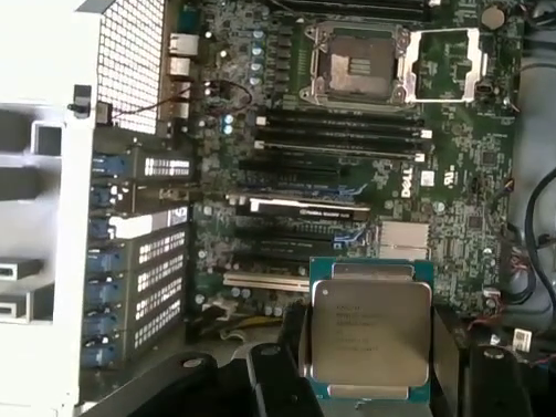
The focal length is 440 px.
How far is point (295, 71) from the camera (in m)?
0.390
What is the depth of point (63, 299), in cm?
24.8
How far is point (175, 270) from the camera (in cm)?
36.9
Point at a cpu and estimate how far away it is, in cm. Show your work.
Location: (369, 330)
Opposite edges: (364, 400), (368, 260)
Size in the image = sqrt((368 - 364)**2 + (400 - 260)**2) = 140 px
Actual size ~ 5.1 cm
Distance from the camera = focal length * actual size / size in the image = 440 * 5.1 / 140 = 16.0 cm
